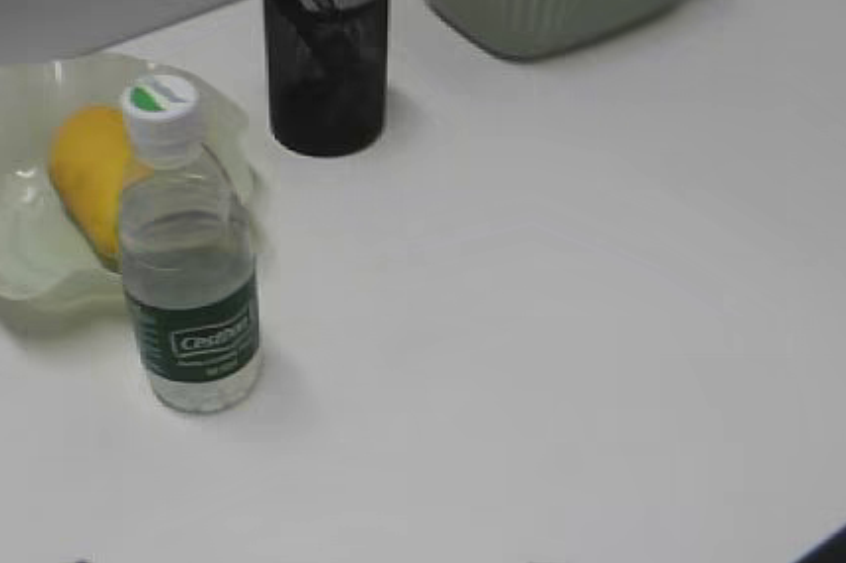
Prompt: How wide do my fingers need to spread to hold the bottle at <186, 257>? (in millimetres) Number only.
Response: 57

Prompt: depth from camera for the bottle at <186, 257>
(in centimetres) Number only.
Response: 42.3

